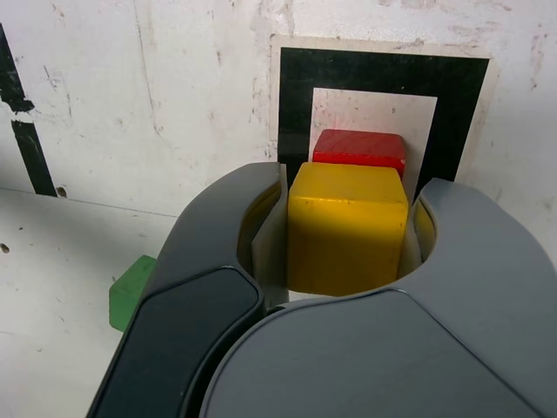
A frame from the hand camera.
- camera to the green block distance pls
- 232 millimetres, roughly.
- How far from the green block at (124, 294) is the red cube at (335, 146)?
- Approximately 175 millimetres.
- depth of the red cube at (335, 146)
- Roughly 156 millimetres from the viewpoint.
